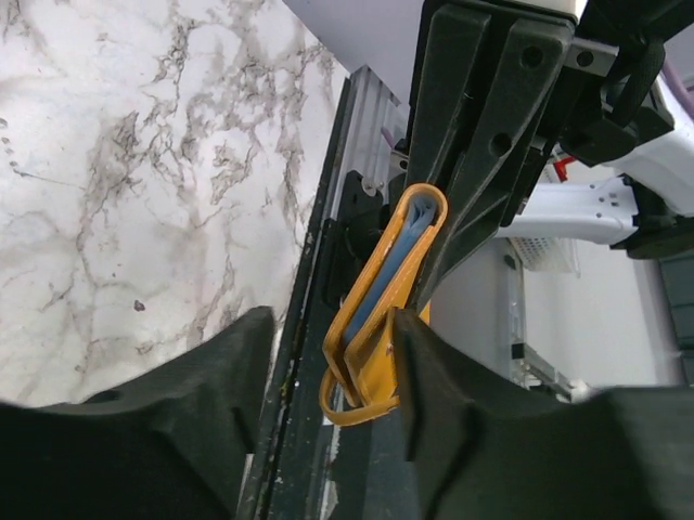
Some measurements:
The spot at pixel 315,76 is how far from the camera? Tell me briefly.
I'd say 0.575 m.

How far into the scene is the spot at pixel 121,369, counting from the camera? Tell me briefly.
That's 0.312 m.

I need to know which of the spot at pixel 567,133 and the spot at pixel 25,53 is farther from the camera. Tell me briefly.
the spot at pixel 25,53

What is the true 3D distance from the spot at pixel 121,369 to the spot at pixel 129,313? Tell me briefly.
I'd say 0.043 m.

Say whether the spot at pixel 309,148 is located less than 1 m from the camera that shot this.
Yes

